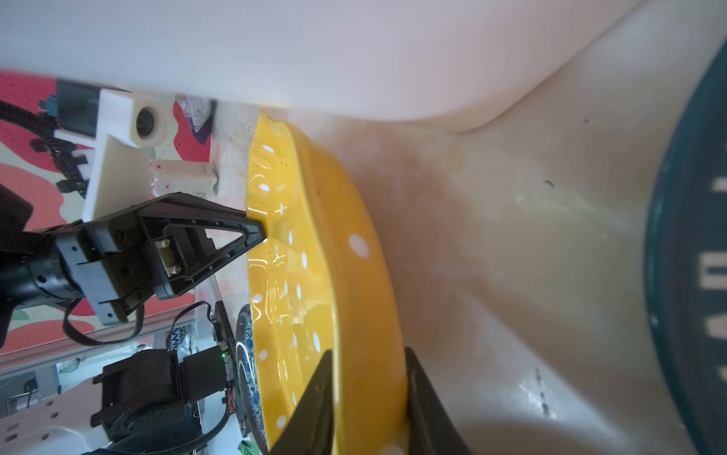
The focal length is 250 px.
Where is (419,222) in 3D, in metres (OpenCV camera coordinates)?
(0.027, 0.000, 0.125)

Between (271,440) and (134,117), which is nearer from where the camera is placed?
(134,117)

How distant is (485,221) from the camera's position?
0.102 meters

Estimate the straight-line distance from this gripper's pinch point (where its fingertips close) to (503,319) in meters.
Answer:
0.056

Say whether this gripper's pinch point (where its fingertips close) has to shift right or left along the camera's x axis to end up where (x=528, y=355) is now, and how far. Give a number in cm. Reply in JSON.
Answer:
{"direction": "right", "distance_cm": 6.0}

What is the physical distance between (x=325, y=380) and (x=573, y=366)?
81 mm

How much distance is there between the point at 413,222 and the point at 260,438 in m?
0.323

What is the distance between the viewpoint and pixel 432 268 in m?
0.122

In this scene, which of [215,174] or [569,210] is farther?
[215,174]

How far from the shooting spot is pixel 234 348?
1.269 feet

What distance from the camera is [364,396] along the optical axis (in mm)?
64

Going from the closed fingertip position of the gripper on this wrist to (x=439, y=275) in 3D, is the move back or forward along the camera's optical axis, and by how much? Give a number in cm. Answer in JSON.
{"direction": "forward", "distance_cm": 2.4}

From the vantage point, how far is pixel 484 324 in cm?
10.5

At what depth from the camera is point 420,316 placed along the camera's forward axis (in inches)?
5.06

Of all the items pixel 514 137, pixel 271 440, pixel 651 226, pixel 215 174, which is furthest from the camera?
pixel 215 174

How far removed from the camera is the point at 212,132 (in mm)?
415

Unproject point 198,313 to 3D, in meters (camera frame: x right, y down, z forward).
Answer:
(-0.309, 0.159, 0.473)

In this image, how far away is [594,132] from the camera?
0.251 feet

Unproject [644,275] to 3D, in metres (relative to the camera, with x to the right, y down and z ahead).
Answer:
(0.079, 0.014, 0.071)

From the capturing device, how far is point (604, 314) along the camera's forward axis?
7.8 centimetres

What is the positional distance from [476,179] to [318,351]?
121 millimetres

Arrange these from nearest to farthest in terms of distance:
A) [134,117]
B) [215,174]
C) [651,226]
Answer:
1. [651,226]
2. [134,117]
3. [215,174]

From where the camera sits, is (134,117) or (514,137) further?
(134,117)

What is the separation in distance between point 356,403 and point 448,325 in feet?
0.225

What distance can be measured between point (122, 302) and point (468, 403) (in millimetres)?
193

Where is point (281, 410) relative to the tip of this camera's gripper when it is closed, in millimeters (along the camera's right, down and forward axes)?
(-63, 83, 98)
